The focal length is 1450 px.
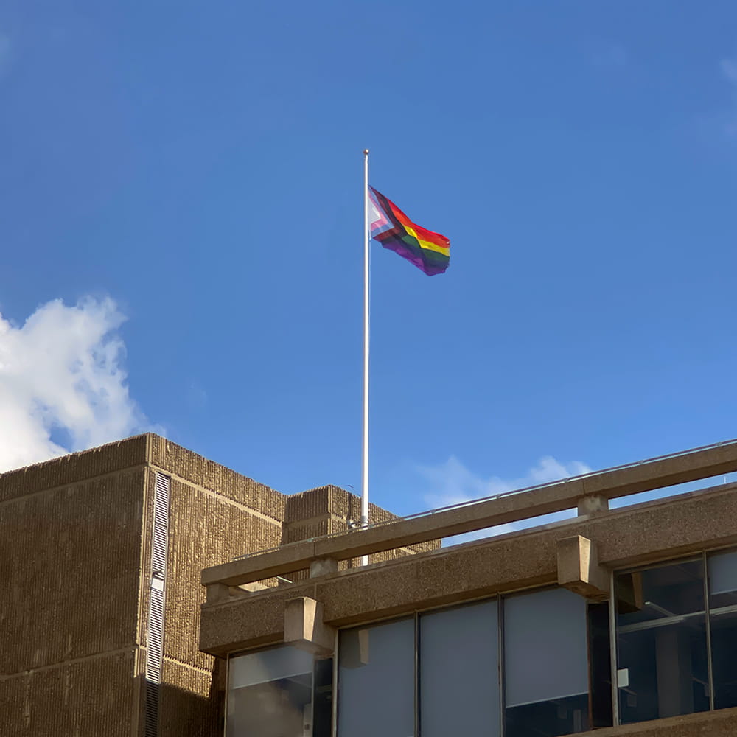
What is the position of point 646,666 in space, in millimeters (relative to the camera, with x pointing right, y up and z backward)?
(3629, -3889, -18938)

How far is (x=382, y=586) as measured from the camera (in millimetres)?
21281

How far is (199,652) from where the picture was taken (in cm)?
2408

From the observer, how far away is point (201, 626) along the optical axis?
22.9m

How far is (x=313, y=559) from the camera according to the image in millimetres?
22188

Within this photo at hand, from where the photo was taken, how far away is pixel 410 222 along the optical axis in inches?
1235

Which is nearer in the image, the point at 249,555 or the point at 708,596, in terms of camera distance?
the point at 708,596

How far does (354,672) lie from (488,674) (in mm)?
2240

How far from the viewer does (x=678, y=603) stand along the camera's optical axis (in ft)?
62.4

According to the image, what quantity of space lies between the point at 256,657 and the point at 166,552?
2.77 meters

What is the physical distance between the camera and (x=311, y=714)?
70.6 ft

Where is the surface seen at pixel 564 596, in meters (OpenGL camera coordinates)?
(2.69, -3.14, -19.95)

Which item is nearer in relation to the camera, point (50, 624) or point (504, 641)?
point (504, 641)

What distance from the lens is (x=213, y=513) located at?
25.3m

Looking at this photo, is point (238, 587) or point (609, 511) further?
point (238, 587)

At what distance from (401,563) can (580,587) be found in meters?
3.08

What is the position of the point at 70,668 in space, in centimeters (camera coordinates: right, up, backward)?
(-482, -484, -2345)

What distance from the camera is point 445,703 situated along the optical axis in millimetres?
20391

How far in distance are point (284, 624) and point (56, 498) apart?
554 cm

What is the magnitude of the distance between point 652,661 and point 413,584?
12.3 feet

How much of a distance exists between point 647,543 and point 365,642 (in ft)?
15.4
